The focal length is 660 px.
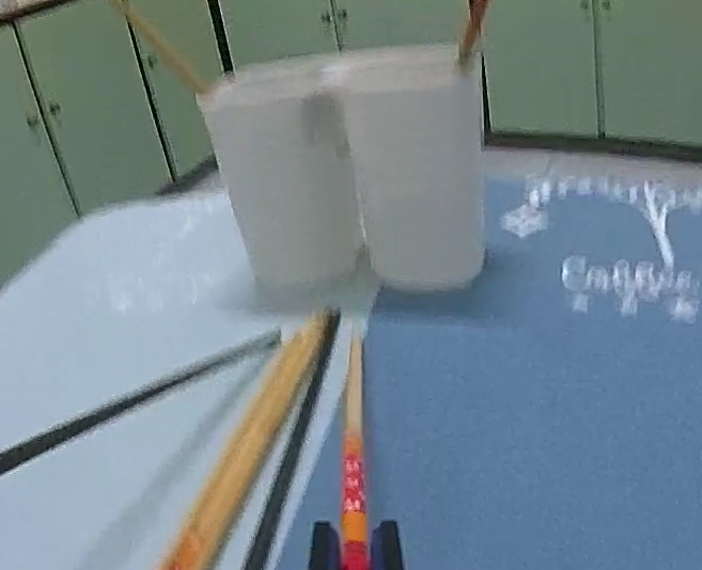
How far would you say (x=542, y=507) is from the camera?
0.23 m

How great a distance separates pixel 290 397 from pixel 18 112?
156.8 centimetres

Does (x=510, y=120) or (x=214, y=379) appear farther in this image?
(x=510, y=120)

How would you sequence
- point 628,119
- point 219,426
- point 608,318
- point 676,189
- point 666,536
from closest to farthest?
point 666,536
point 219,426
point 608,318
point 676,189
point 628,119

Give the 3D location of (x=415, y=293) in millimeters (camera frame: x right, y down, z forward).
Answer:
(36, 4, 369)

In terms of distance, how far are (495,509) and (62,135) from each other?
1.74 m

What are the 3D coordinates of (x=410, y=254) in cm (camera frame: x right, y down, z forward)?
(3.3, -1.7, 36.3)

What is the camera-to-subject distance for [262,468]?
266 millimetres

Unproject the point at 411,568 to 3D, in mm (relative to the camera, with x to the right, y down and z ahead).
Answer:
(21, 98, 212)

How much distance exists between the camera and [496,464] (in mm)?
247

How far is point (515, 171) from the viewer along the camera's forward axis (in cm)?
186.5

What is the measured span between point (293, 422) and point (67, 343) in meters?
0.19

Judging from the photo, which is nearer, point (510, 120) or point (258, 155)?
point (258, 155)

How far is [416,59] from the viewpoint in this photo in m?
0.37

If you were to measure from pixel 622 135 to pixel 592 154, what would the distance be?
11.5 centimetres

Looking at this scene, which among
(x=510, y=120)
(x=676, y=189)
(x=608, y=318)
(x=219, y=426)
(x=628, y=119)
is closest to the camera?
(x=219, y=426)

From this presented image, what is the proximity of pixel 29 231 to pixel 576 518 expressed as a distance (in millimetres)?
1686

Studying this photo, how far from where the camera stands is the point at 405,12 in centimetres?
194.0

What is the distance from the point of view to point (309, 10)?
207.0 cm

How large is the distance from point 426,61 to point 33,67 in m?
1.54

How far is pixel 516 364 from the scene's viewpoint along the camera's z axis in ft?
0.98

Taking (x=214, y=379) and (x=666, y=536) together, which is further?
(x=214, y=379)

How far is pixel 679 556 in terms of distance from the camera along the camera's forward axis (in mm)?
193
